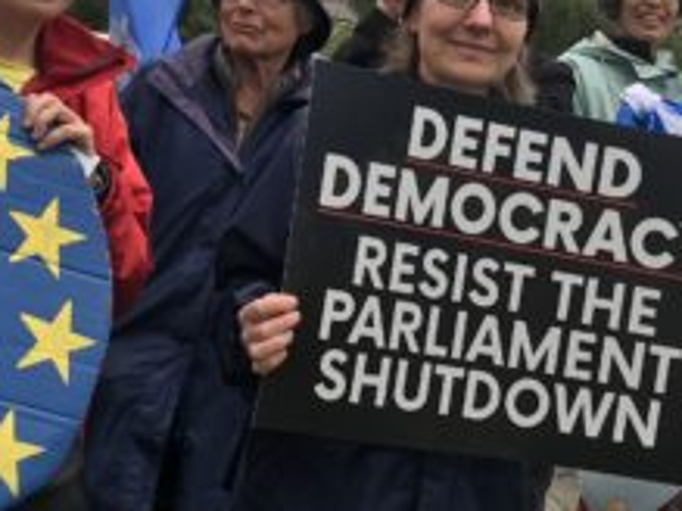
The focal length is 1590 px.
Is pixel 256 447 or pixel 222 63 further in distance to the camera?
pixel 222 63

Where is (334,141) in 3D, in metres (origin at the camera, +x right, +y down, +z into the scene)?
(-0.01, -0.16, 2.30)

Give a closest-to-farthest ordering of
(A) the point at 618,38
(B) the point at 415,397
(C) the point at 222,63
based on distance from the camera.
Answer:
(B) the point at 415,397 < (C) the point at 222,63 < (A) the point at 618,38

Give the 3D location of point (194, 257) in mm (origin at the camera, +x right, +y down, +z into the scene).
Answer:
(-296, 3, 3214)

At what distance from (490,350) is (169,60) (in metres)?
1.24

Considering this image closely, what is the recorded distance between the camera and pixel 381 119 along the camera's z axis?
2316mm

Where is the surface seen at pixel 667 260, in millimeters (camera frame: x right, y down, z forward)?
(496, 6, 2447)

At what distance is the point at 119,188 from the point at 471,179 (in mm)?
520

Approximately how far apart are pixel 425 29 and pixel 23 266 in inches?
30.1

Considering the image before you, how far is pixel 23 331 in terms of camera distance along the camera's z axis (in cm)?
207

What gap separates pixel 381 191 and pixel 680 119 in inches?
43.7

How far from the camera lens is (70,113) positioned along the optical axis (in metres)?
2.12

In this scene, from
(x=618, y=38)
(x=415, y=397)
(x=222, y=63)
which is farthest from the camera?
(x=618, y=38)

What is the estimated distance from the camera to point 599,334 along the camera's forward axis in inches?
95.9

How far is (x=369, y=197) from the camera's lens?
2321 mm

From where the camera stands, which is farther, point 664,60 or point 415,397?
point 664,60

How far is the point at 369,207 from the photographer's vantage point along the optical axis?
7.62 ft

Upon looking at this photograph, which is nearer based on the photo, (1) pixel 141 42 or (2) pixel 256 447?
(2) pixel 256 447

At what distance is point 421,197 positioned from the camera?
2.35 meters

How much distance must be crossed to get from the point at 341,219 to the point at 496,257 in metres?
0.26

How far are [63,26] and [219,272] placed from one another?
0.46 m

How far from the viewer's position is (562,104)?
3.96m

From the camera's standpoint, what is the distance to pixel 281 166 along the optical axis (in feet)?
8.04
